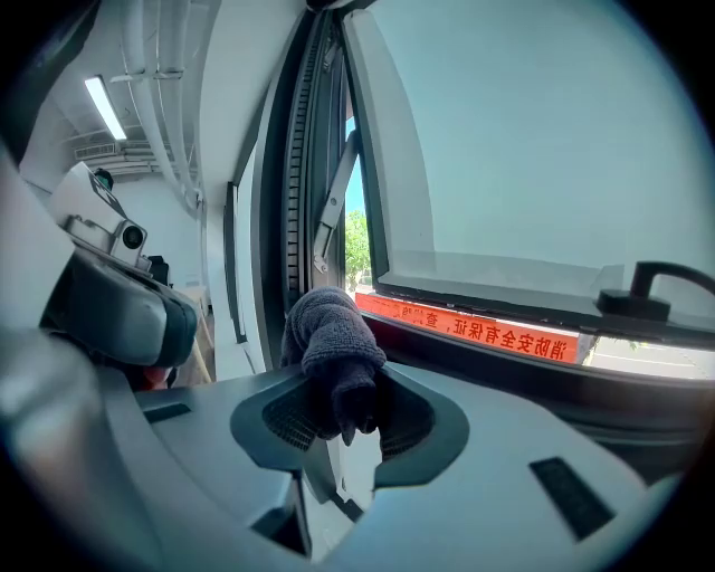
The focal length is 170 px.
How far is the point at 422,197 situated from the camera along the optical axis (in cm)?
25.1

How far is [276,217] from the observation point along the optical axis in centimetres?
21.1

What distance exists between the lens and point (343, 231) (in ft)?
1.02

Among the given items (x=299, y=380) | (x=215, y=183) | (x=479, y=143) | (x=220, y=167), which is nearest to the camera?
(x=299, y=380)

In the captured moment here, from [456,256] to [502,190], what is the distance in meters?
0.12

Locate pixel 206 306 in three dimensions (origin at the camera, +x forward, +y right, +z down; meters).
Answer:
(2.431, -2.674, 0.462)

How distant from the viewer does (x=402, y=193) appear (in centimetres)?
27.4

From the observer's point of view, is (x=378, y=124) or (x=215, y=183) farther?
(x=215, y=183)

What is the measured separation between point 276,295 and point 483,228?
308mm

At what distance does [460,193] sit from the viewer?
0.21m

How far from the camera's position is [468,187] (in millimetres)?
197

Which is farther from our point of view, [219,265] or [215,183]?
[219,265]

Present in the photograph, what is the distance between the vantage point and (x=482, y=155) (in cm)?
16.8

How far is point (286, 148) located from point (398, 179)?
0.19 meters

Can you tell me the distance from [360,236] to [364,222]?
29 millimetres

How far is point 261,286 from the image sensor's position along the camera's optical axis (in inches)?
8.54

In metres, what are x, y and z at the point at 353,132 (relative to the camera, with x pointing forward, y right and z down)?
(0.252, -0.003, -0.275)
